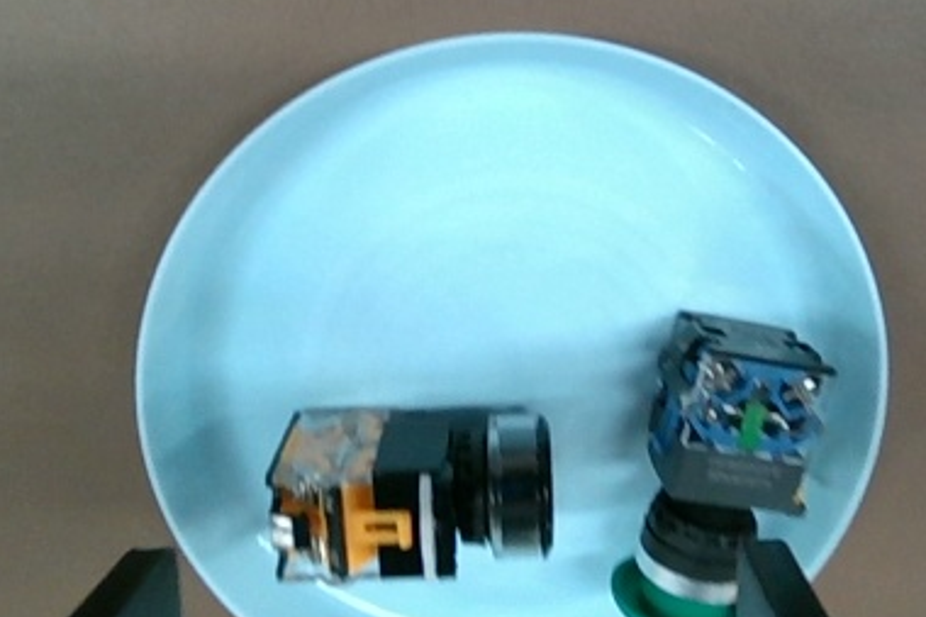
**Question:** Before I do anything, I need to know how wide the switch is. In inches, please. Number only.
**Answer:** 1.6

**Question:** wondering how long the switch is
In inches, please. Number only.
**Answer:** 2.6

